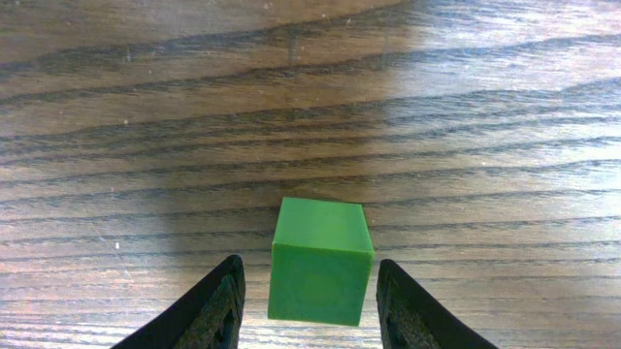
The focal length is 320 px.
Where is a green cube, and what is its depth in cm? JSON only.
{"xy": [322, 247], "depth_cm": 8.0}
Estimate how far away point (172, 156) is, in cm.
9.8
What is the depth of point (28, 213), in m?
0.107
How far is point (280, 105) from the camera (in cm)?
9.2
